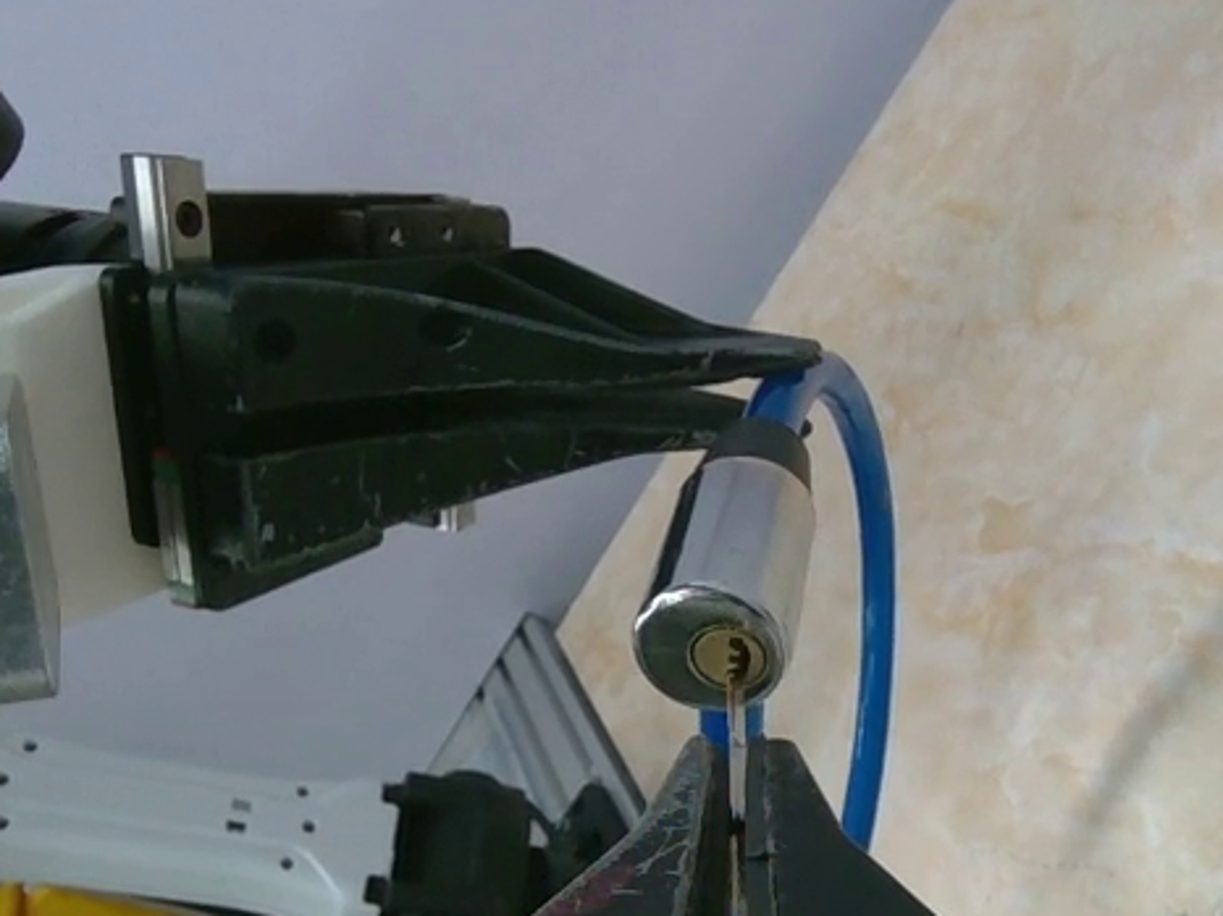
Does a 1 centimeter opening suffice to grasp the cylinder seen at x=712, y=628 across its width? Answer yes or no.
No
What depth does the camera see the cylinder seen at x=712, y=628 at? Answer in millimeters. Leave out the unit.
173
